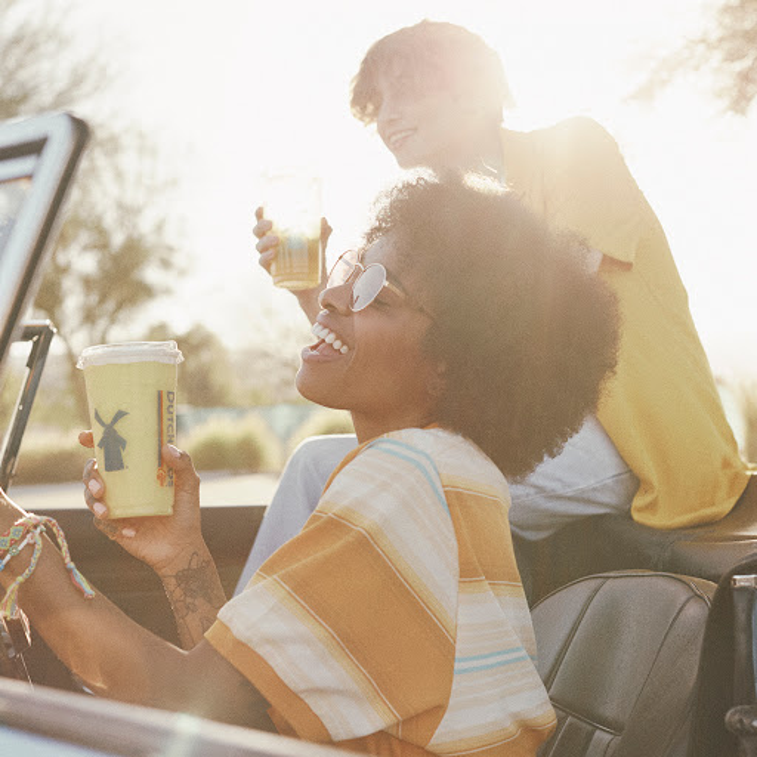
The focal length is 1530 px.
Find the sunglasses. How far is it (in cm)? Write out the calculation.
Location: (364, 281)
Endpoints: (334, 266), (430, 315)
Span in the image = √((430 - 334)² + (315 - 266)²) = 108 px
Real span ≈ 11.8 cm
Distance = focal length × real span / span in the image = 1530 × 11.8 / 108 = 167.2 cm
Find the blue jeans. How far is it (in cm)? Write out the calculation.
Location: (531, 497)
Endpoints: (271, 503), (637, 479)
Span in the image = √((637 - 271)² + (503 - 479)²) = 367 px
Real span ≈ 52.4 cm
Distance = focal length × real span / span in the image = 1530 × 52.4 / 367 = 218.5 cm
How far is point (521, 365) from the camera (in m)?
1.669
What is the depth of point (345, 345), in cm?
166.3
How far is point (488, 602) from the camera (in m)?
1.512
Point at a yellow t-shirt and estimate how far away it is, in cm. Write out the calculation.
Location: (651, 326)
Endpoints: (562, 121), (710, 518)
Span in the image = √((710 - 562)² + (518 - 121)²) = 424 px
Real span ≈ 61.4 cm
Distance = focal length × real span / span in the image = 1530 × 61.4 / 424 = 221.6 cm
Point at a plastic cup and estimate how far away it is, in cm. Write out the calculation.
Location: (133, 422)
Endpoints: (129, 342), (138, 515)
Span in the image = √((138 - 129)² + (515 - 342)²) = 173 px
Real span ≈ 17.6 cm
Distance = focal length × real span / span in the image = 1530 × 17.6 / 173 = 155.7 cm
